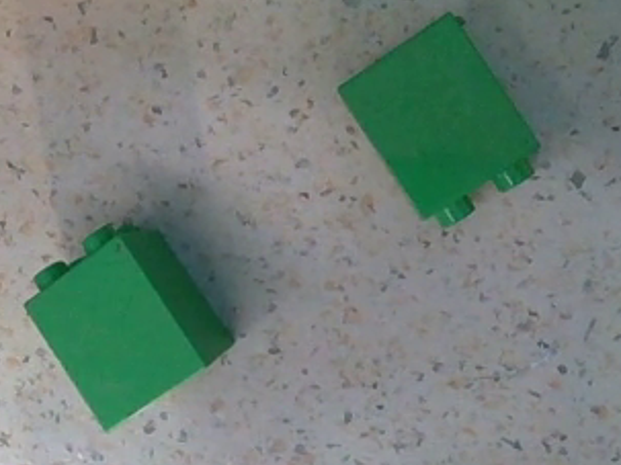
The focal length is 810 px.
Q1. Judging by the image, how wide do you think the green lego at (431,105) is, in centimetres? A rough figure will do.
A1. 3 centimetres.

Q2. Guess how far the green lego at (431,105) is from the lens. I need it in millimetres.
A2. 188 millimetres.

